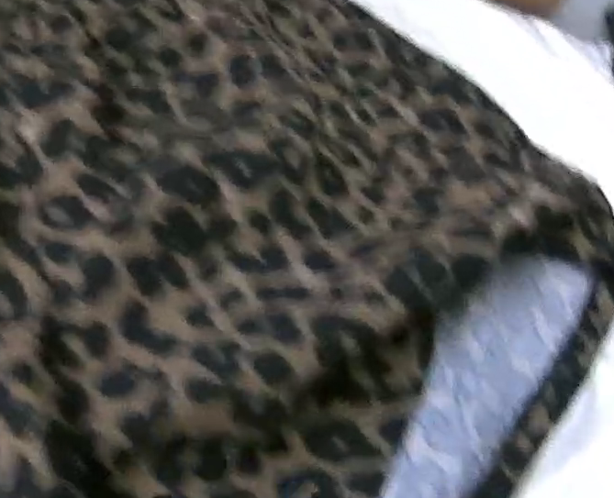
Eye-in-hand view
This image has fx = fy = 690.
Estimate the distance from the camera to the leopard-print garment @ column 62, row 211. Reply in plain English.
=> The camera depth at the leopard-print garment @ column 62, row 211 is 9.2 inches.
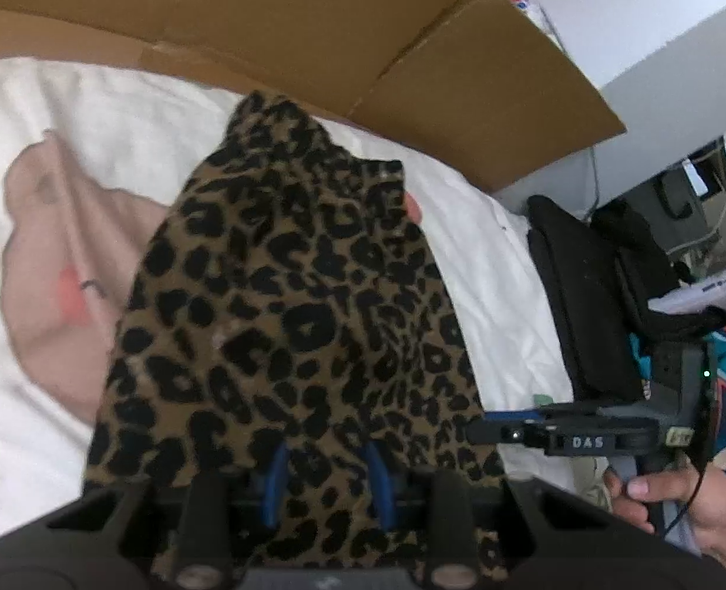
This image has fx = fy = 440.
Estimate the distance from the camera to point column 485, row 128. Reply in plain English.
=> The camera depth at point column 485, row 128 is 17.1 inches.
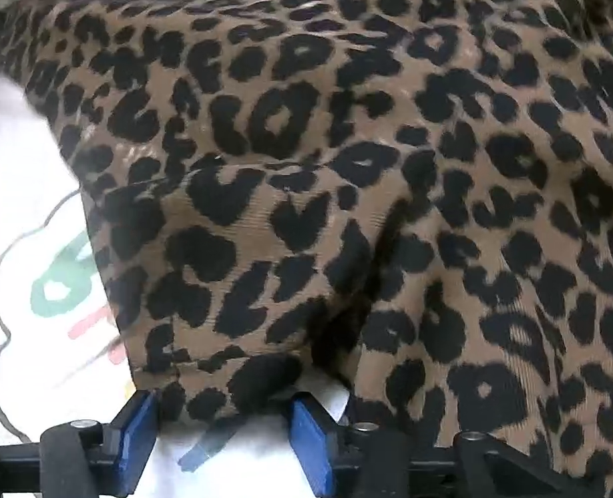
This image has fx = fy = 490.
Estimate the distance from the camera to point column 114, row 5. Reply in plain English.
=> The camera depth at point column 114, row 5 is 8.7 inches.
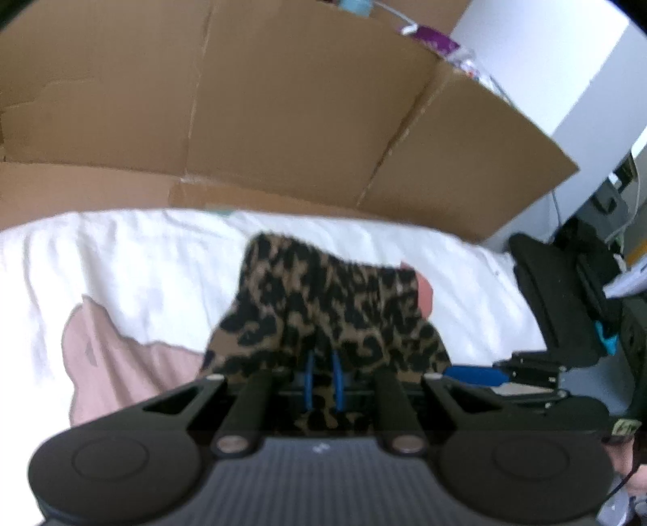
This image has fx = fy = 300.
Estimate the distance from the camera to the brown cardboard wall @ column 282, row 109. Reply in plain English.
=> The camera depth at the brown cardboard wall @ column 282, row 109 is 9.8 inches.
